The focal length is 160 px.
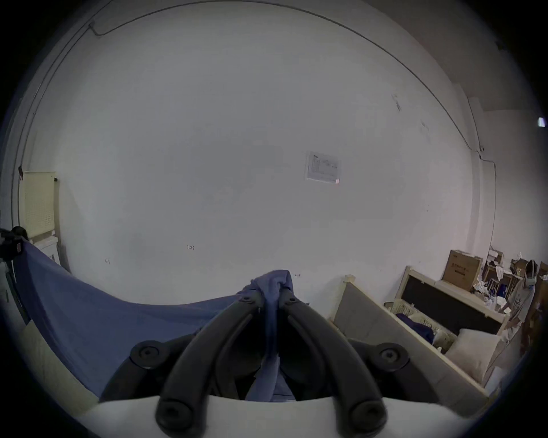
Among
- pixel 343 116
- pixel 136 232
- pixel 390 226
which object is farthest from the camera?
pixel 390 226

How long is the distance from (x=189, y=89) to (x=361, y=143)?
3.567 ft

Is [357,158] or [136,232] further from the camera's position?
[357,158]

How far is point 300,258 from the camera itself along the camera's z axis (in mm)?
903

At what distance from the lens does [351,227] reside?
947 mm

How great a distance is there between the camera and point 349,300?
2.717ft

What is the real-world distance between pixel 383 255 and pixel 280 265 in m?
0.832

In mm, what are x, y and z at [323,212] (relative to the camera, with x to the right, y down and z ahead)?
(283, -37, 893)

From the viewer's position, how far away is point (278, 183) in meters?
0.816

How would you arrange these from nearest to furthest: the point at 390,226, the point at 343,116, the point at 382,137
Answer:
the point at 343,116, the point at 382,137, the point at 390,226

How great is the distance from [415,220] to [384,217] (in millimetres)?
500

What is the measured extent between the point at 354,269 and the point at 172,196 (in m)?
1.201

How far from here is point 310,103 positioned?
78.1 cm

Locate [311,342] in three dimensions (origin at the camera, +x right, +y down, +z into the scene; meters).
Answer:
(0.016, 0.051, 0.053)

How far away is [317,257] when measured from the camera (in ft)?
3.035

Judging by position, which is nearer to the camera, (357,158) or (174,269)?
(174,269)

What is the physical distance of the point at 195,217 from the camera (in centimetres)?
75.2

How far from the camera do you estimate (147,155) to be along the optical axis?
0.640 meters

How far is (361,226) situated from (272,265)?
2.064ft

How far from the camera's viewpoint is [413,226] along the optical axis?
112.0cm

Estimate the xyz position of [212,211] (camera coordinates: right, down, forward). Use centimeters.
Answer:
(-30.3, -4.1, 76.6)

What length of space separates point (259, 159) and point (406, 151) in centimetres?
123.6
